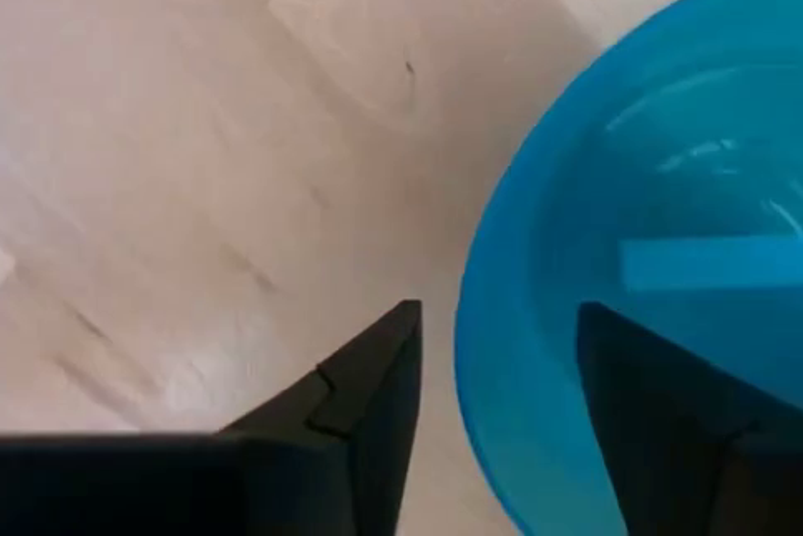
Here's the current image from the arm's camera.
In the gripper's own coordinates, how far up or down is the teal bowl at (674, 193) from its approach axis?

up: 2.2cm

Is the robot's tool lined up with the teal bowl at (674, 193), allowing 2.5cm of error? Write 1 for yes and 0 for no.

0

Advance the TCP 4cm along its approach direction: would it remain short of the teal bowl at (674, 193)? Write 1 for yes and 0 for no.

0

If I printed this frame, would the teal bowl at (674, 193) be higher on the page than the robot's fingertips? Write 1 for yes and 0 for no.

1

